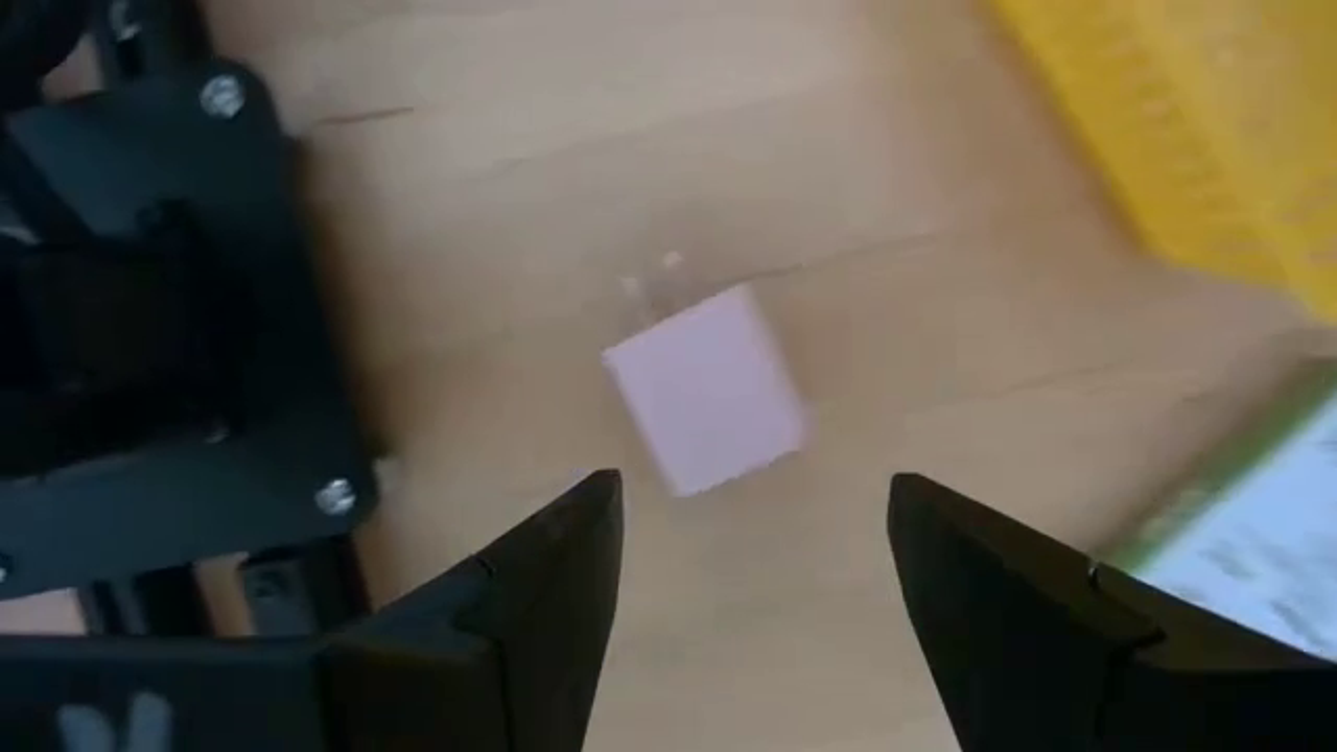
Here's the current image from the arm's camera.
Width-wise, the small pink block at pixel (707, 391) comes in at 0.041 metres.
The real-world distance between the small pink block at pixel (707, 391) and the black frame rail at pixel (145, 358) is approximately 0.128 metres.
